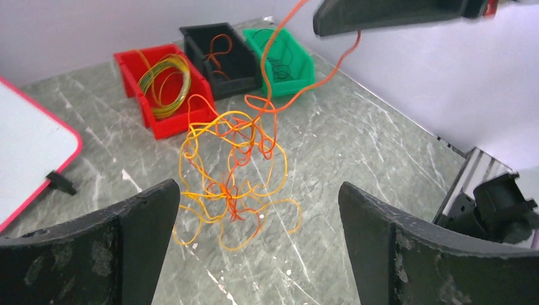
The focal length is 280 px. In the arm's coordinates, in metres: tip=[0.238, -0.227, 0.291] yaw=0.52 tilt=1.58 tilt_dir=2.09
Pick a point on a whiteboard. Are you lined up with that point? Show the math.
Whiteboard: at (40, 142)
Where the gripper would land, going straight down: (217, 300)
Error right in the picture ≈ -0.266 m
Error up in the picture ≈ 0.164 m
Picture right, in the arm's axes = (cos(yaw), sin(yaw)) = (cos(0.52), sin(0.52)) = (0.868, 0.497)
Picture up, in the arm's axes = (-sin(yaw), cos(yaw)) = (-0.497, 0.868)
Move = error right × picture right + error up × picture up = -0.266 × (0.868, 0.497) + 0.164 × (-0.497, 0.868) = (-0.312, 0.010) m
Target = tip + move = (0.238, -0.227) + (-0.312, 0.010) = (-0.074, -0.217) m
Distance to move = √((-0.312)² + 0.010²) = 0.312 m
Lined up (within 0.02 m)? 0.312 ≥ 0.02, so no
